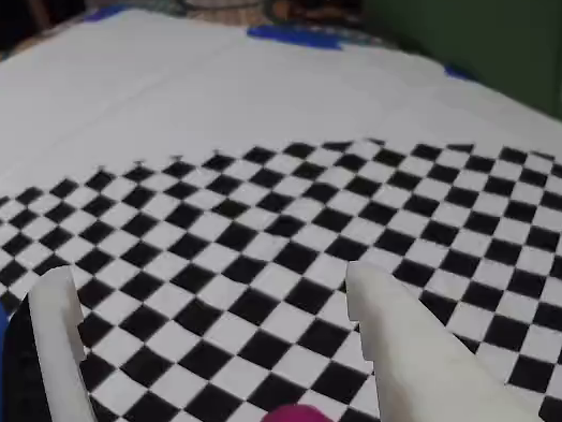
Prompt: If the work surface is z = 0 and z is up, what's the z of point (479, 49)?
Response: around 0.030 meters

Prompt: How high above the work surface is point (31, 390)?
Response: around 0.144 meters

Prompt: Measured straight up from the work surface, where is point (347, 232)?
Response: around 0.000 meters

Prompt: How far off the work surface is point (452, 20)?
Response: around 0.048 meters

